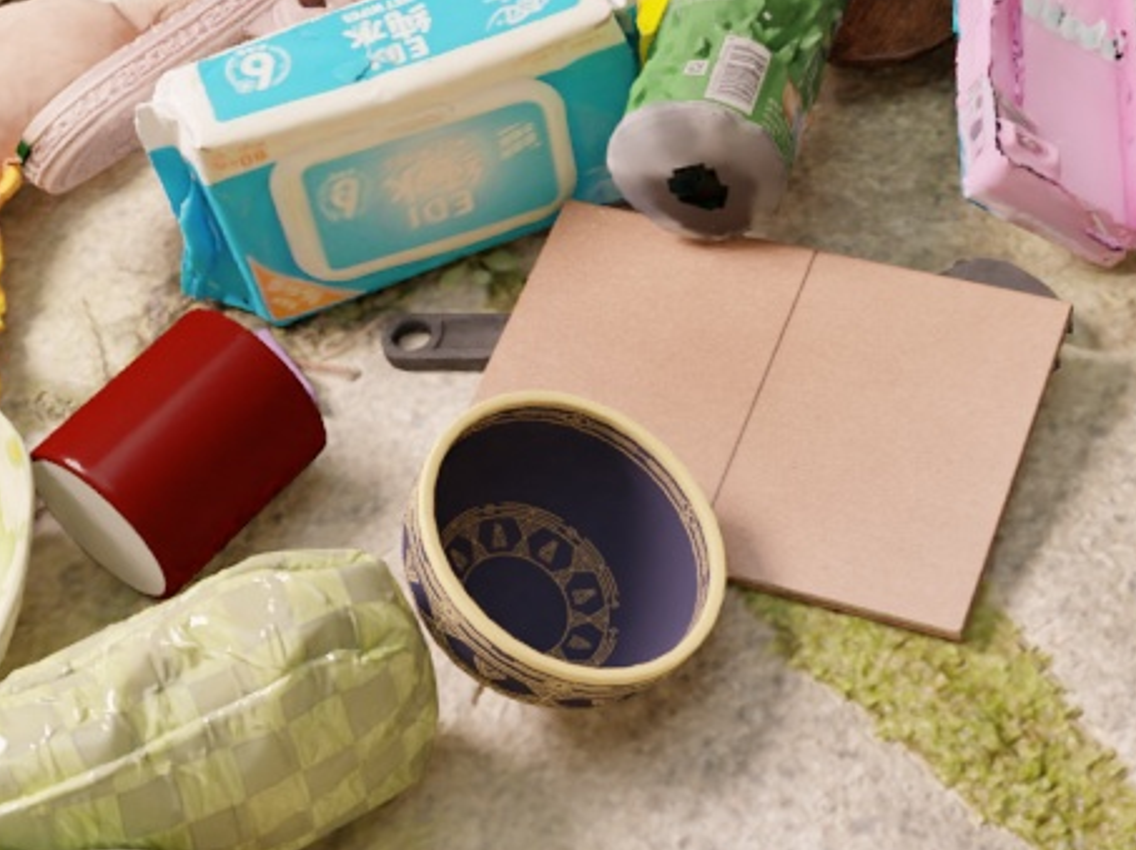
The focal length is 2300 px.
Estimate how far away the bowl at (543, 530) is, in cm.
79.6
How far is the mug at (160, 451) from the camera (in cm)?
86.3
